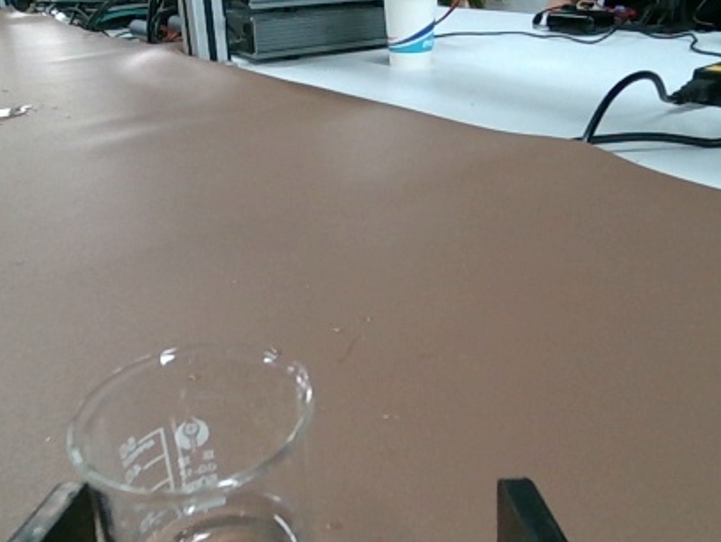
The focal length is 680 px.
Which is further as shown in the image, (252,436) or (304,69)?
(304,69)

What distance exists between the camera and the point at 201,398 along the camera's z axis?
19.9cm

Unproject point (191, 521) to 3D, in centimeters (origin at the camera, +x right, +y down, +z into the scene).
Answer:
(-3.9, 5.8, 15.8)

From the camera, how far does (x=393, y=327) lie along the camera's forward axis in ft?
0.92

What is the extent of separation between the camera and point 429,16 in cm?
79.5

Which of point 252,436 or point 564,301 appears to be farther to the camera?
point 564,301

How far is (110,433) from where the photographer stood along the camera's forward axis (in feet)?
0.57

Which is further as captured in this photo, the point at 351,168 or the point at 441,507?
the point at 351,168

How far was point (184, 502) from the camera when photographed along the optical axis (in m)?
0.15

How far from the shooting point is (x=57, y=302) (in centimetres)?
30.5

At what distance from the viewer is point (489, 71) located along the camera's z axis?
2.588ft

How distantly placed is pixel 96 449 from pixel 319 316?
0.13 meters

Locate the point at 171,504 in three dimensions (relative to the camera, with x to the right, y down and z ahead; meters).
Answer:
(-0.042, 0.051, 0.151)

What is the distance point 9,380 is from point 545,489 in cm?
19.3

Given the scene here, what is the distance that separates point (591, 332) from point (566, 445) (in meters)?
0.07

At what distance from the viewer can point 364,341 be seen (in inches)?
10.67

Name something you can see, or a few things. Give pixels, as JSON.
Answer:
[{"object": "small glass beaker", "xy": [200, 511]}]

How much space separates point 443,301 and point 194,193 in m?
0.20
